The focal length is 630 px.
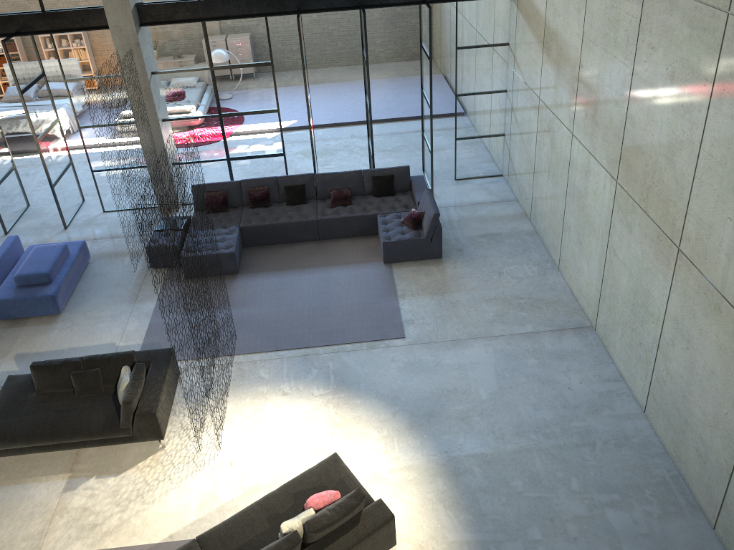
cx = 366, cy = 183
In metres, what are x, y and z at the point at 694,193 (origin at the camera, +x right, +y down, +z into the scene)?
(3.00, 0.09, 5.77)

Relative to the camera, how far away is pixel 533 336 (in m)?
8.41

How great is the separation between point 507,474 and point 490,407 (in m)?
0.91

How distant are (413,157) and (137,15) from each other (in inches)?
239

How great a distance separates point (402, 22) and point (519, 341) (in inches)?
496

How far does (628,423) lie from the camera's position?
7.09m

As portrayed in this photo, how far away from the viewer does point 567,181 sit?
29.4 feet

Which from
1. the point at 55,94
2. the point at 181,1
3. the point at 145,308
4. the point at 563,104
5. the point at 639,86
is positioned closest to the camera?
the point at 639,86

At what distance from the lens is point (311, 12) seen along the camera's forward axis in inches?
416

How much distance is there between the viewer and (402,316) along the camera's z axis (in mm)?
8936

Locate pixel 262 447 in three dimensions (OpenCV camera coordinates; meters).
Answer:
(-1.18, 2.99, 7.11)

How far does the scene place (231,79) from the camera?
11.1 m

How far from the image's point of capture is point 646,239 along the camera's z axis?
677 cm

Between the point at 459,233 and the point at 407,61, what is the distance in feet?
31.9

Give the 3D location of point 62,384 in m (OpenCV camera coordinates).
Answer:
(-3.59, 2.38, 7.42)

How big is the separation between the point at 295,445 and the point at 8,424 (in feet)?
10.7

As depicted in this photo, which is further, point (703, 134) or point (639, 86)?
point (639, 86)

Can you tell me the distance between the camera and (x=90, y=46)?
10650 mm

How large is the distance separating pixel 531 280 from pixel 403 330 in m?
2.22

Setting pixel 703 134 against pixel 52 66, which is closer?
pixel 703 134

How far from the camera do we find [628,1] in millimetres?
6670

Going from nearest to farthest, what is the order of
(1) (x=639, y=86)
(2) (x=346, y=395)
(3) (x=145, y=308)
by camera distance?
(1) (x=639, y=86) → (2) (x=346, y=395) → (3) (x=145, y=308)
